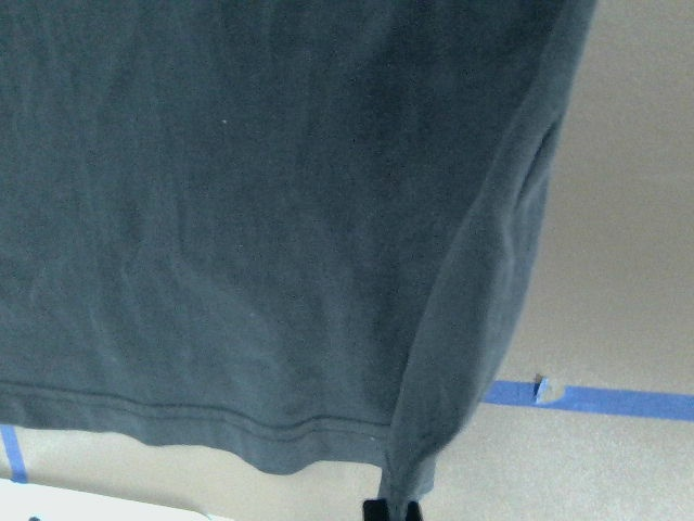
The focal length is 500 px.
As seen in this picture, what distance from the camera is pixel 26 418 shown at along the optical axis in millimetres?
258

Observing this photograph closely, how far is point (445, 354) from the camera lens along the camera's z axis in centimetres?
17.2

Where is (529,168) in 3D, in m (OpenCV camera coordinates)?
(0.060, -0.030, 0.167)

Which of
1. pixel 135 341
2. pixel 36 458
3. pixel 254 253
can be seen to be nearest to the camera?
pixel 254 253

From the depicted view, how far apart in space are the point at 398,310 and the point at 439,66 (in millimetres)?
88

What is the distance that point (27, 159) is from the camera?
21.7 centimetres

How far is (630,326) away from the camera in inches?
6.83

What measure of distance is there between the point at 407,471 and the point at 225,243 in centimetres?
11.0

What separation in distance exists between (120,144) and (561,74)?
16.6 centimetres

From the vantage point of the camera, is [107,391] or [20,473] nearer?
[107,391]

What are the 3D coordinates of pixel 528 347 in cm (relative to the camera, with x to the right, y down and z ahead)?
(6.6, 3.3, 18.5)

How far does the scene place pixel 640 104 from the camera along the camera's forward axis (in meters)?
0.156

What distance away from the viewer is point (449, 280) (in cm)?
17.6

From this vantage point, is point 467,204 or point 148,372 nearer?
point 467,204

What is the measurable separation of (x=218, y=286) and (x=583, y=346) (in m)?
0.143

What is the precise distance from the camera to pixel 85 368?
0.241 meters

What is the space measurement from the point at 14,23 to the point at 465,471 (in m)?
0.258

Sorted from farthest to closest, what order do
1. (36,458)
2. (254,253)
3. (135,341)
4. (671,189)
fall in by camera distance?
(36,458)
(135,341)
(254,253)
(671,189)

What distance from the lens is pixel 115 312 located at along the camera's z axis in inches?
8.94

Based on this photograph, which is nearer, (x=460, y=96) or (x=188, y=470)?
(x=460, y=96)

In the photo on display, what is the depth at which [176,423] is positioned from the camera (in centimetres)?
23.5

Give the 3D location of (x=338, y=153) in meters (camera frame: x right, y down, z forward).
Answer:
(-0.003, -0.038, 0.183)

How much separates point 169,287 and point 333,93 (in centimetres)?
10.8
